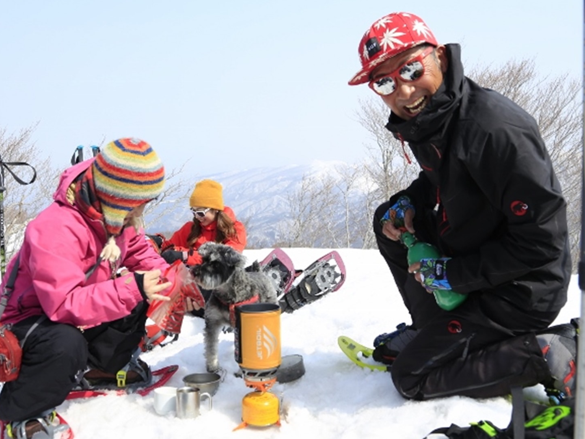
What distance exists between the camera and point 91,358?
3.32 meters

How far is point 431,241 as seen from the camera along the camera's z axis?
11.6ft

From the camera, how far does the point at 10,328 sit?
2.93m

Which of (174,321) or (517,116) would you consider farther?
(174,321)

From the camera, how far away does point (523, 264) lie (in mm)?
2825

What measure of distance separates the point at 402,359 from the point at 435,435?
2.50 feet

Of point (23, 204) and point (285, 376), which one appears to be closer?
point (285, 376)

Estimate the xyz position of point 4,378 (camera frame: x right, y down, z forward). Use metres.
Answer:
(-1.49, 0.82, 2.76)

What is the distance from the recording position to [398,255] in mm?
3681

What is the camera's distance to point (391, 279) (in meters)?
6.45

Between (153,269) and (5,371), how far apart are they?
123cm

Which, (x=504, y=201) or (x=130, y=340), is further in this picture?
(x=130, y=340)

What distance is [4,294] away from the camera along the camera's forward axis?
3062 mm

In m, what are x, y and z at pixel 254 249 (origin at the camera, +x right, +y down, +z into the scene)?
(-0.71, 0.56, 10.15)

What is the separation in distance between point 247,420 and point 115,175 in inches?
59.8

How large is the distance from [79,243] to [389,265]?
6.77 ft

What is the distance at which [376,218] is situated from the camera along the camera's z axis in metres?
3.76

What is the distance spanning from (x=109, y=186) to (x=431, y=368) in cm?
205

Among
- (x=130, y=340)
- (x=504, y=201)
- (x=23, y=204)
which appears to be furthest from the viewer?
(x=23, y=204)

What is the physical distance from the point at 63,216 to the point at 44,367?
81cm

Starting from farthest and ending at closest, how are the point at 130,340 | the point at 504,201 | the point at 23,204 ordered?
the point at 23,204
the point at 130,340
the point at 504,201

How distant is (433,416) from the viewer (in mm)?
2898

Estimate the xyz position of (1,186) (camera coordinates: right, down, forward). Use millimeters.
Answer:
(-2529, -289, 4626)
